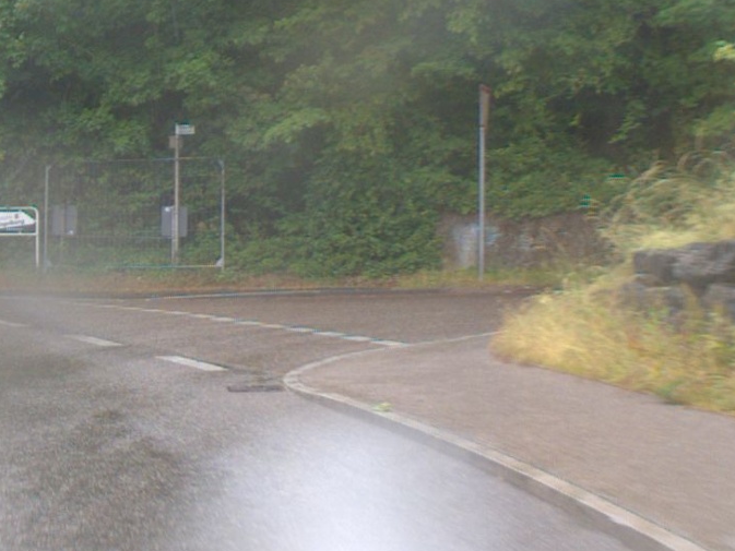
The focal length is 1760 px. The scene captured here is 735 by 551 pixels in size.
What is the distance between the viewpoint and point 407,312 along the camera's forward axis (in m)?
23.4

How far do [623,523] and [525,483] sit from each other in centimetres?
142

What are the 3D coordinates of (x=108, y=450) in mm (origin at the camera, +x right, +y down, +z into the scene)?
(-1653, 1064, 11210)

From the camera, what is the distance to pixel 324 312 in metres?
23.7

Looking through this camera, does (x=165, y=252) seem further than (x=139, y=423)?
Yes

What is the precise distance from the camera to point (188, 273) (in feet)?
98.7

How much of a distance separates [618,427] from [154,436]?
310 cm

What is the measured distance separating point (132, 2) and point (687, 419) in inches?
718

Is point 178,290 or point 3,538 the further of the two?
point 178,290

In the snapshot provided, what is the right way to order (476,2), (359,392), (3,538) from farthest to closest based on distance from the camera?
(476,2) → (359,392) → (3,538)

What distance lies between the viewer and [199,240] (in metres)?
30.7

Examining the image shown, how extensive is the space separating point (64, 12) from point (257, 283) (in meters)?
5.51

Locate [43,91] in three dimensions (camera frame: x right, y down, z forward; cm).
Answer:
(-600, -325, 3226)

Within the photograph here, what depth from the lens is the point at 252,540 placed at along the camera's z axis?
27.5 feet

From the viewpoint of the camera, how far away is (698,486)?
10236 millimetres

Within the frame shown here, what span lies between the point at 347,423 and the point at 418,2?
16.6 m

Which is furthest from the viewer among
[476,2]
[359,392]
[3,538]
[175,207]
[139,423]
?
[175,207]

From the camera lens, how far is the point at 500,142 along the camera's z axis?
100 feet

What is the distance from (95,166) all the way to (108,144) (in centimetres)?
82

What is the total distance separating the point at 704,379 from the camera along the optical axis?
13152 millimetres

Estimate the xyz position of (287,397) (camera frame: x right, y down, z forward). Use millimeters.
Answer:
(-644, 930, 14132)

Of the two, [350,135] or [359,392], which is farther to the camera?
[350,135]

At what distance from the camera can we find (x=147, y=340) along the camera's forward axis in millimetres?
19660
